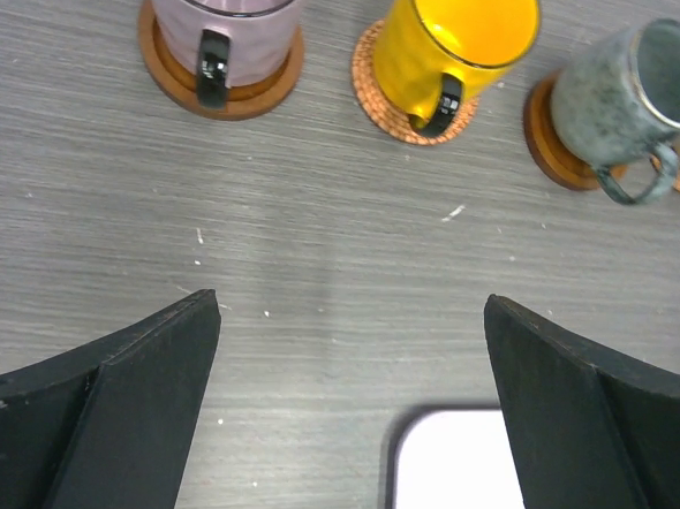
gripper advance to level with the pink cup at column 227, row 23 (mm) = 148
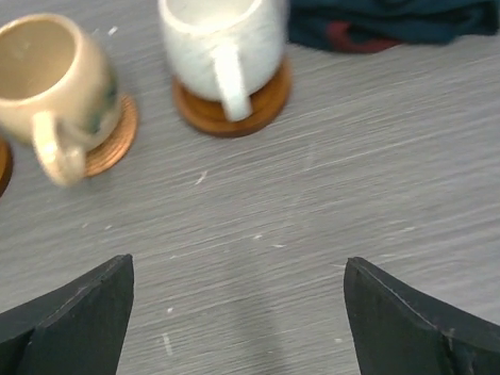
gripper advance to level with the tan cup at column 42, row 77 (mm) = 227
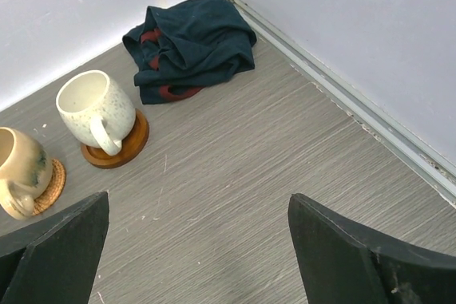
gripper advance to level with the tan cup at column 4, row 166 (mm) = 156
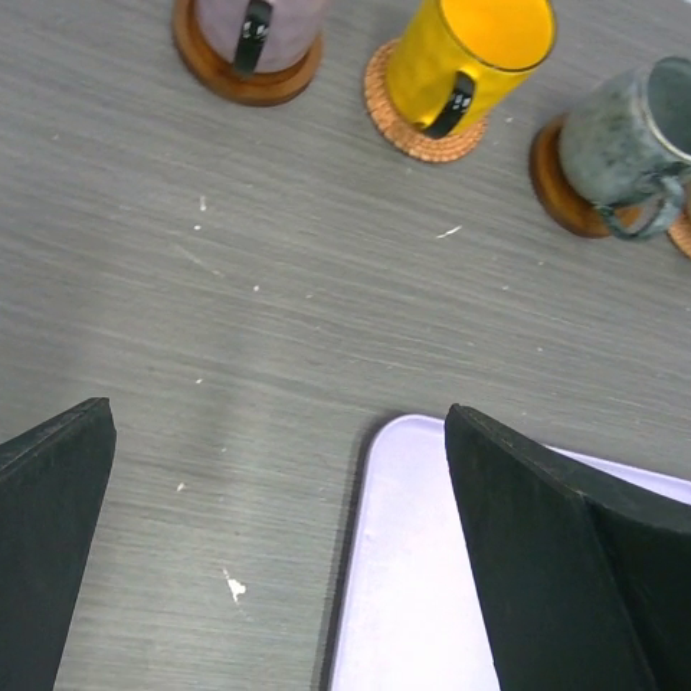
gripper advance to level with the grey-green cup at column 652, row 125 (mm) = 265
